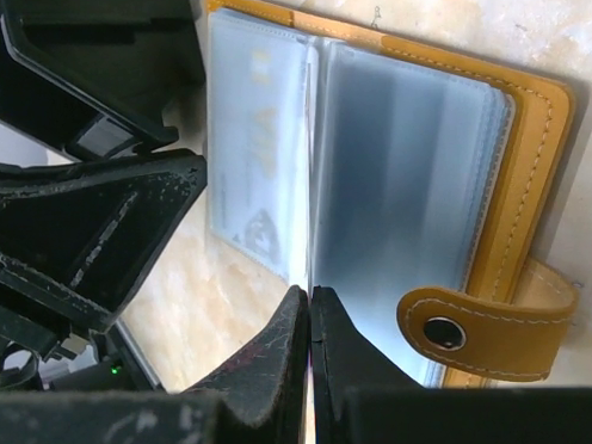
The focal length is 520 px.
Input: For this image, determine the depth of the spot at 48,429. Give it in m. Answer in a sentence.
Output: The range from the camera to the spot at 48,429 is 0.033 m.
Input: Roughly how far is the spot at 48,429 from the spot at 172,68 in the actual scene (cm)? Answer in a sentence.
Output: The actual distance between the spot at 48,429 and the spot at 172,68 is close to 21.3 cm.
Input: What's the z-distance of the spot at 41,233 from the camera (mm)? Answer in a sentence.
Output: The distance between the lens and the spot at 41,233 is 208 mm.
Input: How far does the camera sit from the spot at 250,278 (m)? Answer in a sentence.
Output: In this image, the depth of the spot at 250,278 is roughly 0.253 m.
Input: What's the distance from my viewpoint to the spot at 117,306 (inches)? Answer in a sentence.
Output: From where the picture was taken, the spot at 117,306 is about 8.8 in away.
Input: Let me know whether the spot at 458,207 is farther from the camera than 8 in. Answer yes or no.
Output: No
